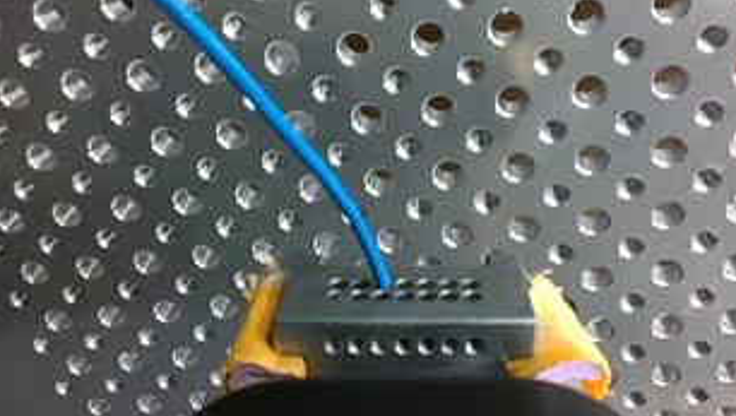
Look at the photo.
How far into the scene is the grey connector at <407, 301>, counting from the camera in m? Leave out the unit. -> 0.116
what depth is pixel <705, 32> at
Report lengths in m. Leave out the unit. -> 0.181
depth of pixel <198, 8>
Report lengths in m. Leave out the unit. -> 0.194
